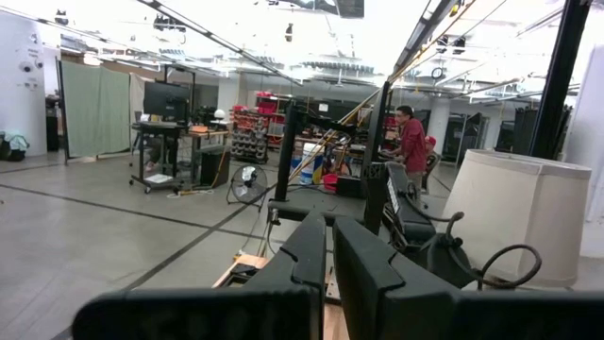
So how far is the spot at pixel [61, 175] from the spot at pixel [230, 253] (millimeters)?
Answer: 2804
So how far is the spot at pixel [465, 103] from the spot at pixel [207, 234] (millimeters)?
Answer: 4034
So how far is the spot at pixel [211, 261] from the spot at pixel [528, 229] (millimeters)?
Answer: 2187
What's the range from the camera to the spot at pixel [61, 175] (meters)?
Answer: 3.734
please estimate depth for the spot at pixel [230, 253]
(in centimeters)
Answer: 243.9
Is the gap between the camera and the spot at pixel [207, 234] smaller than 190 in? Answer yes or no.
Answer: yes
